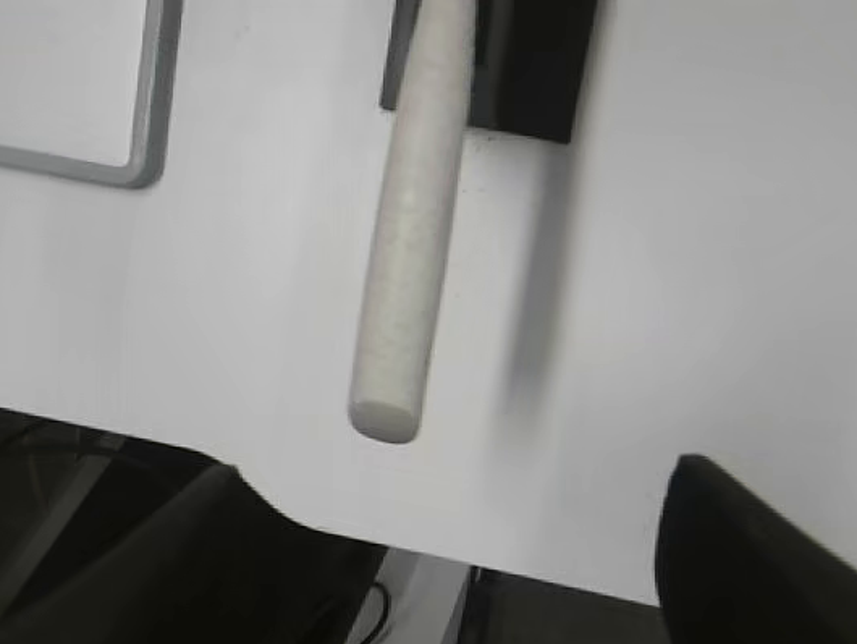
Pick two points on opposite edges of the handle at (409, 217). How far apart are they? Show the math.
True size ~ 1.7 cm
Edges: (379, 213), (450, 224)
Size in pixels = sqrt((450 - 379)**2 + (224 - 213)**2) = 72 px
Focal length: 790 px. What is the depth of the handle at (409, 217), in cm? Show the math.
Distance from the camera = focal length * true size / size in pixels = 790 * 1.7 / 72 = 18.7 cm
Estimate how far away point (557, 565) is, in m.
0.35
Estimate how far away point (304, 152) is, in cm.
33.2
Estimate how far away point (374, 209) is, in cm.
33.3
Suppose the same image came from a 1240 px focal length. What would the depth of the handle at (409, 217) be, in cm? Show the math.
Distance from the camera = focal length * true size / size in pixels = 1240 * 1.7 / 72 = 29.3 cm
